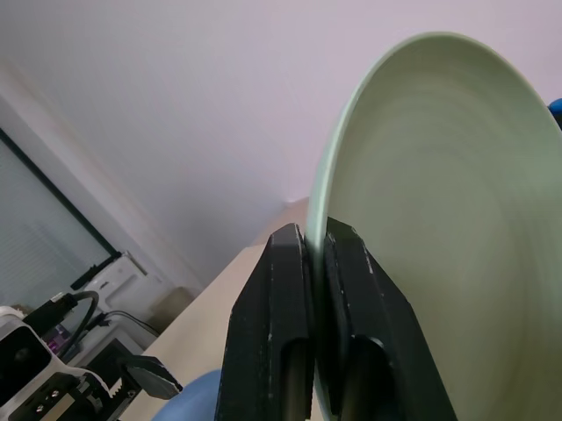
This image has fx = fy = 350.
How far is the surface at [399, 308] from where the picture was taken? about 6.4cm
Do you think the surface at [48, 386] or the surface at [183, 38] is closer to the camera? the surface at [48, 386]
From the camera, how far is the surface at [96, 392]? about 22.7cm
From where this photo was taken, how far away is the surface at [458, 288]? about 15.5cm
